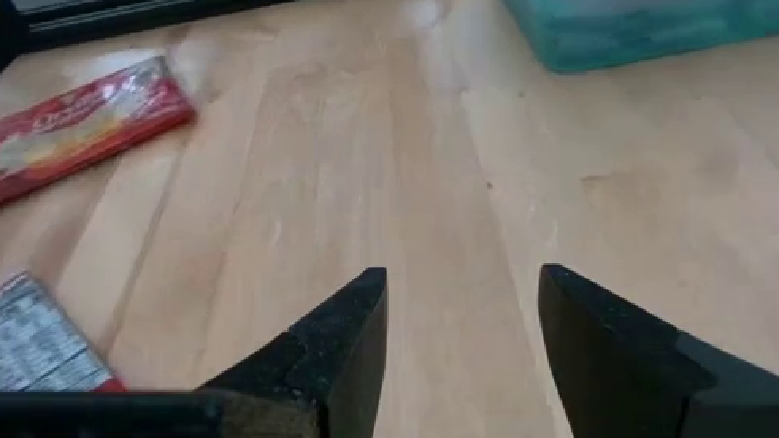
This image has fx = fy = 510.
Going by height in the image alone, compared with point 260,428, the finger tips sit higher.
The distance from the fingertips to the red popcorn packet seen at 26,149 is 370 millimeters.
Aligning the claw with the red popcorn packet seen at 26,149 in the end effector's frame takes 277 millimeters left and 36 millimeters down.
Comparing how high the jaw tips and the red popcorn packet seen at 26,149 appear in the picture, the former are lower.
